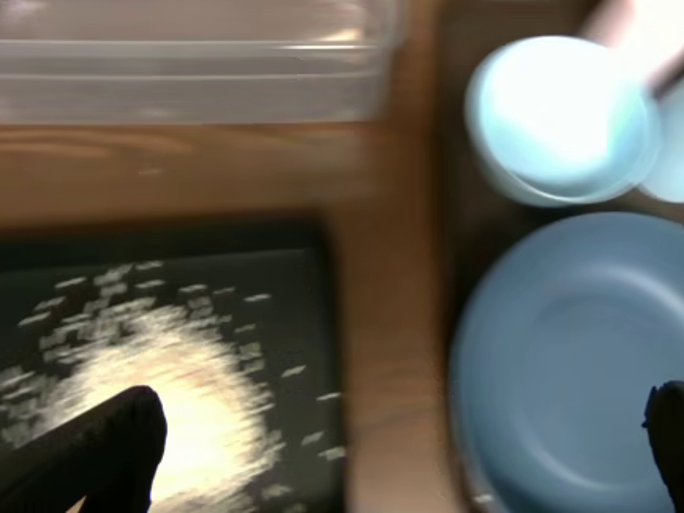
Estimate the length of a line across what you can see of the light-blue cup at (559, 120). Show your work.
Physical size ~ 12.1 cm
Endpoints: (467, 130), (654, 110)
Size in pixels = sqrt((654 - 467)**2 + (130 - 110)**2) = 188 px
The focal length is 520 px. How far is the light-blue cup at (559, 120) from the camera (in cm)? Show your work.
Depth = focal length * physical size / size in pixels = 520 * 12.1 / 188 = 33.5 cm
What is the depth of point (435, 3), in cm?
41.1
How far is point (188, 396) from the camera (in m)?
0.31
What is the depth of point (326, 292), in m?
0.34
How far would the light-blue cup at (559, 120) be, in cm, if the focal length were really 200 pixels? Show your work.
Depth = focal length * physical size / size in pixels = 200 * 12.1 / 188 = 12.9 cm
